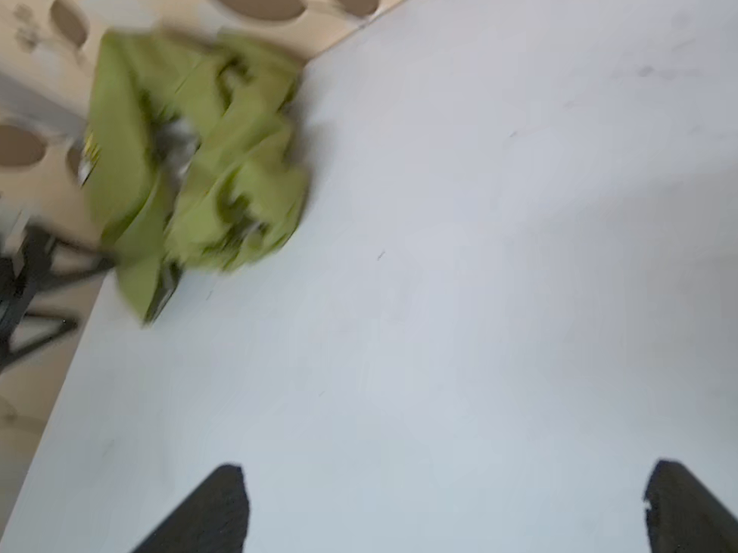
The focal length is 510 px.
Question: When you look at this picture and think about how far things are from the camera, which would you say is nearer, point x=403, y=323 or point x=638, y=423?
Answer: point x=638, y=423

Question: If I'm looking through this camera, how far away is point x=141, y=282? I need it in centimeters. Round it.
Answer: 62

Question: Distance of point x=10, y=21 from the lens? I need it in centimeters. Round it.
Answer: 70

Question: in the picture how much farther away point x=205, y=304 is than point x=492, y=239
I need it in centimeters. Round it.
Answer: 25

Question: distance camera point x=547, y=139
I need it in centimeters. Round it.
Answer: 32

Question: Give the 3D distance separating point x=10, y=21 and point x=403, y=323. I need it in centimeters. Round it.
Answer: 69

